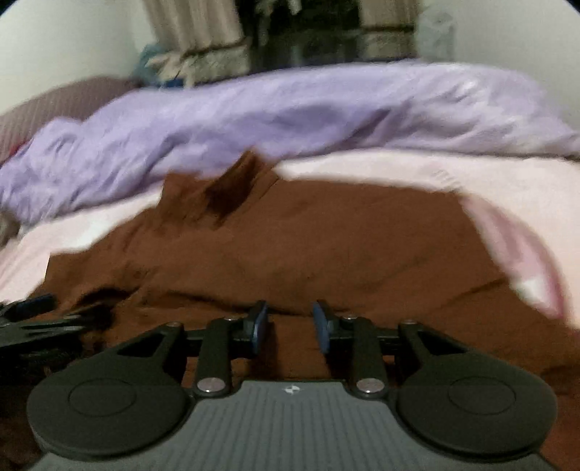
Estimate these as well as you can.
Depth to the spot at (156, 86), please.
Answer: about 1855 mm
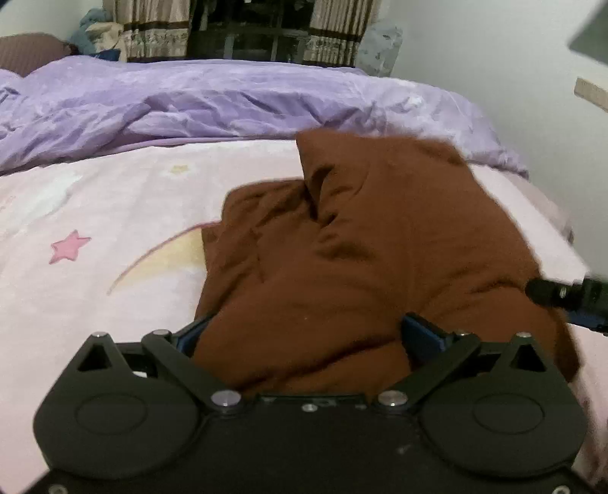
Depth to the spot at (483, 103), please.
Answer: about 1278 mm
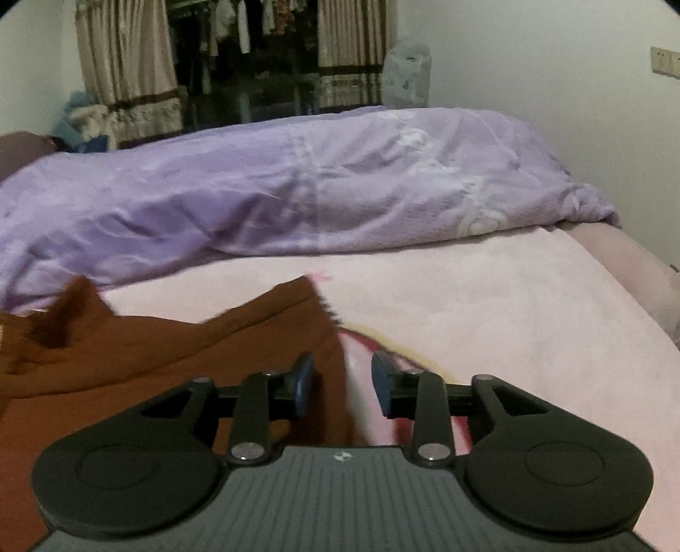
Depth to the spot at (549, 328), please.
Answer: about 238 mm
